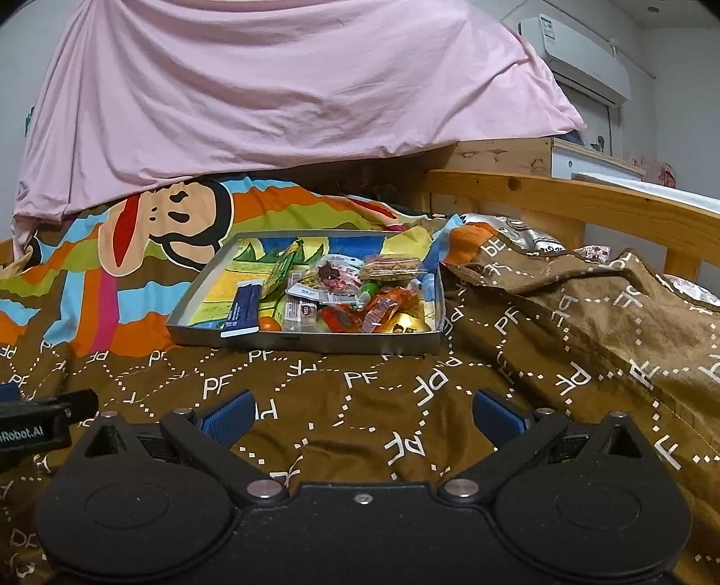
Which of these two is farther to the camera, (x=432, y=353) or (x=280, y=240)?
(x=280, y=240)

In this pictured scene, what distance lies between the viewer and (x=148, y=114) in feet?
2.10

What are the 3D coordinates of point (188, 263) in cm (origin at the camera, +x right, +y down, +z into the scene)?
(-30.3, -8.1, 52.4)

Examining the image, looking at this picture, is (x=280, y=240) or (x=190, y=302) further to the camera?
(x=280, y=240)

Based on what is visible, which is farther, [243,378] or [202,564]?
[243,378]

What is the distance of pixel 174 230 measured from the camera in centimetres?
55.8

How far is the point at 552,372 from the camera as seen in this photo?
24.7 centimetres

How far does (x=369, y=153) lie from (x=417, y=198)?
19.1cm

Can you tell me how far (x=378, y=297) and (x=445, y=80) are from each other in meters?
0.59

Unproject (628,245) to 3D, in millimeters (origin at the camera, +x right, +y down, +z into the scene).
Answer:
(334, -81, 322)

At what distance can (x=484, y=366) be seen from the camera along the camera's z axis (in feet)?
1.03

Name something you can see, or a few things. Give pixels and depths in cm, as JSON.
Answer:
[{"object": "shallow grey metal tray", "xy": [314, 339], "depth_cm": 37.3}, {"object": "dark blue packet", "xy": [243, 310], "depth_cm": 40.8}]

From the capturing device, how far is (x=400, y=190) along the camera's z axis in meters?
0.90

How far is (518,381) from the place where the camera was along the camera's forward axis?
265mm

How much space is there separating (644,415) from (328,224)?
0.56 metres

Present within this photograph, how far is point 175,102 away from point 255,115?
249 millimetres

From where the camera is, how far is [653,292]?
22.9 cm

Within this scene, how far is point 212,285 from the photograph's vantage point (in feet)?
1.67
